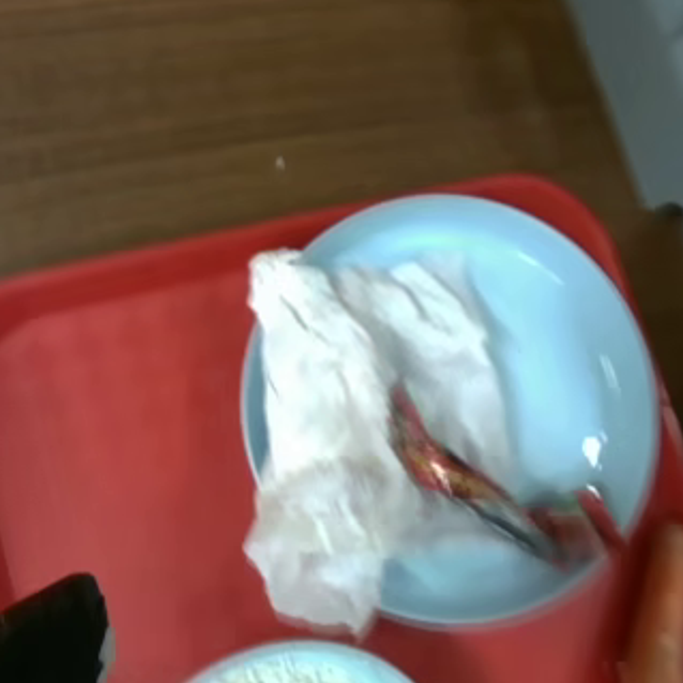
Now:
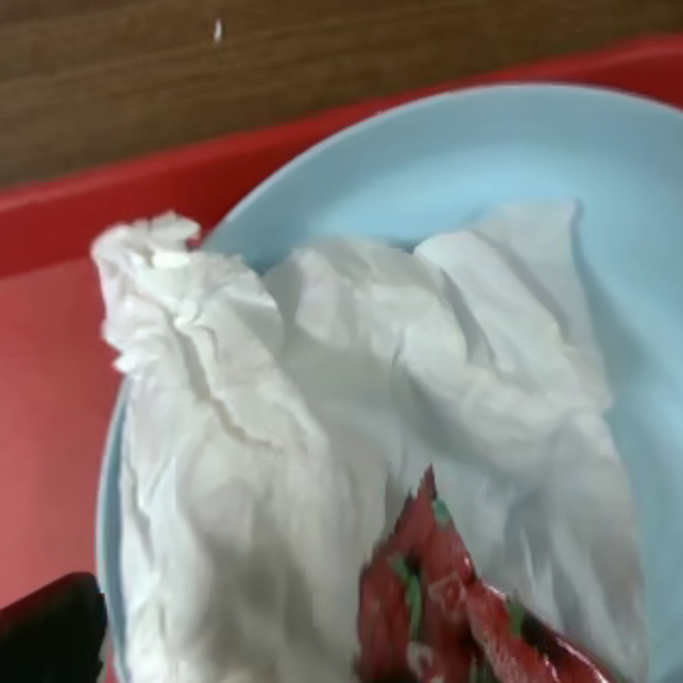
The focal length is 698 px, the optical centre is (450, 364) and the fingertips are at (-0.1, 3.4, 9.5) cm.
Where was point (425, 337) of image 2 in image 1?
[398, 309]
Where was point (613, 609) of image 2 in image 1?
[492, 446]
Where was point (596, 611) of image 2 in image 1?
[484, 446]
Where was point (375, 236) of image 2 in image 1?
[371, 264]
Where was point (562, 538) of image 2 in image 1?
[465, 411]
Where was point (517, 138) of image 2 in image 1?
[438, 220]
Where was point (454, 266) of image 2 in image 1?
[409, 279]
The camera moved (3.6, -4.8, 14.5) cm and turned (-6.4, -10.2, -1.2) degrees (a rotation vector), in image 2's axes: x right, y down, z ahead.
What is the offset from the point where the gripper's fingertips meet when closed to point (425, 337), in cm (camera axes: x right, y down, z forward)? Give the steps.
Match in image 1: (398, 309)
Lens distortion: small
Corrected for the turn = (398, 309) rotated by (6.4, 10.2, 1.2) degrees = (525, 229)
Shift in y = 229 − 337 = -108 px
Pixels from centre = 229 − 364 = -135 px
Depth = (focal length × move down − pixels from centre × move ahead) / shift = (698 × (-4.8) − (-135) × 14.5) / (-108) = (-3350.4 − (-1957.5)) / (-108) = -1392.9 / (-108) = 12.9 cm
Right of the camera = (x − centre x) × depth / focal length = (425 − 450) × 12.9 / 698 = -0.5 cm
Down from the camera = (y − centre y) × depth / focal length = (337 − 364) × 12.9 / 698 = -0.5 cm
From the fingertips = (right, down, depth) − fingertips = (-0.5, -0.5, 12.9) − (-0.1, 3.4, 9.5) = (-0.4, -3.9, 3.4) cm
Between the fingers? no
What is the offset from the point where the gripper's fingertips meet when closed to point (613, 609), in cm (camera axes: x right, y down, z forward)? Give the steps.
Match in image 1: (492, 446)
Lens distortion: small
Corrected for the turn = (492, 446) rotated by (6.4, 10.2, 1.2) degrees = (618, 371)
Shift in y = 371 − 609 = -238 px
Pixels from centre = 371 − 364 = 7 px
Depth = (focal length × move down − pixels from centre × move ahead) / shift = (698 × (-4.8) − 7 × 14.5) / (-238) = (-3350.4 − 101.5) / (-238) = -3451.9 / (-238) = 14.5 cm
Right of the camera = (x − centre x) × depth / focal length = (613 − 450) × 14.5 / 698 = 3.4 cm
Down from the camera = (y − centre y) × depth / focal length = (609 − 364) × 14.5 / 698 = 5.1 cm
From the fingertips = (right, down, depth) − fingertips = (3.4, 5.1, 14.5) − (-0.1, 3.4, 9.5) = (3.5, 1.7, 5.0) cm
Between the fingers? no
